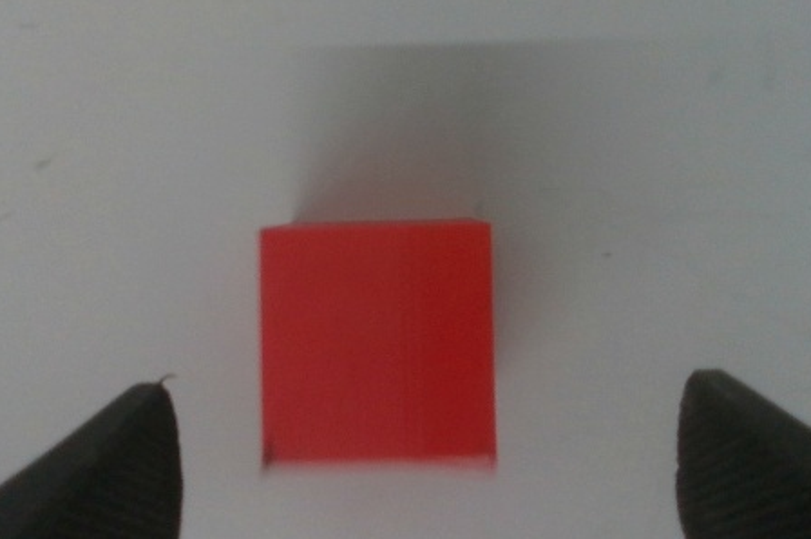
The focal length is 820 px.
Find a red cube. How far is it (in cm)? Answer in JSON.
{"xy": [379, 340], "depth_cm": 17.9}
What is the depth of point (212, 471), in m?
0.234
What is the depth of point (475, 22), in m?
0.232
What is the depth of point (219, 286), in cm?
23.3
